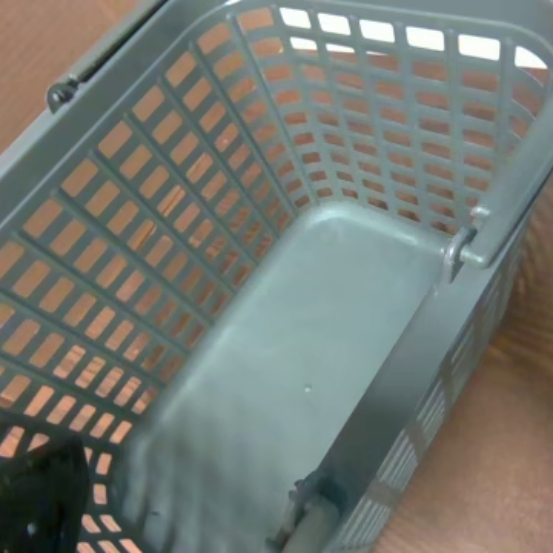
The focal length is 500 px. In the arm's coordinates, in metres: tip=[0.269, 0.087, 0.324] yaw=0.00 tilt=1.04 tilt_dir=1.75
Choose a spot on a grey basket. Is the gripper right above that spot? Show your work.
Grey basket: at (201, 291)
Where the gripper would land: (376, 500)
Error right in the picture ≈ -0.188 m
Error up in the picture ≈ 0.211 m
Picture right, in the arm's axes = (cos(yaw), sin(yaw)) = (cos(0.00), sin(0.00)) = (1.000, 0.000)
Picture up, in the arm's axes = (-sin(yaw), cos(yaw)) = (0.000, 1.000)
Move = error right × picture right + error up × picture up = -0.188 × (1.000, 0.000) + 0.211 × (0.000, 1.000) = (-0.188, 0.211) m
New position = tip + move = (0.269, 0.087) + (-0.188, 0.211) = (0.081, 0.298) m
Length of the move = √((-0.188)² + 0.211²) = 0.283 m
Lined up (within 0.02 m)? 0.283 ≥ 0.02, so no
